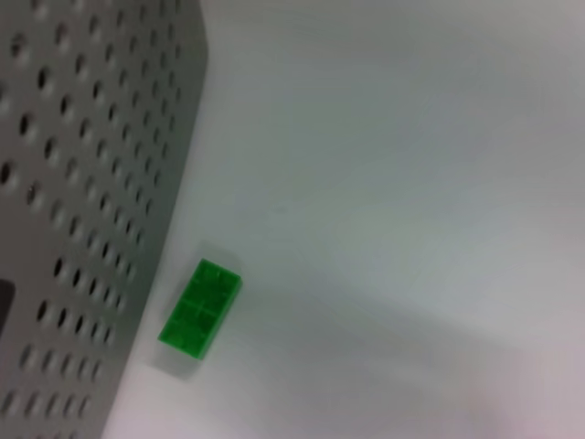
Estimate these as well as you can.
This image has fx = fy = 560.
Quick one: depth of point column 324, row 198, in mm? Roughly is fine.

216 mm.

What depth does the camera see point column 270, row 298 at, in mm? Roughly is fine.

205 mm.

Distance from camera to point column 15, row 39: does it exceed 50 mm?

Yes.

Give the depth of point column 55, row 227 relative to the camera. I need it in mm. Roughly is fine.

124 mm.

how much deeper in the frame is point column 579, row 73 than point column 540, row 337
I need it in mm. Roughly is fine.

31 mm.

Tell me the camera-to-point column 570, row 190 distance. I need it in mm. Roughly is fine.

212 mm.

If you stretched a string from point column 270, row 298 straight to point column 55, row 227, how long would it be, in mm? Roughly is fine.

97 mm.

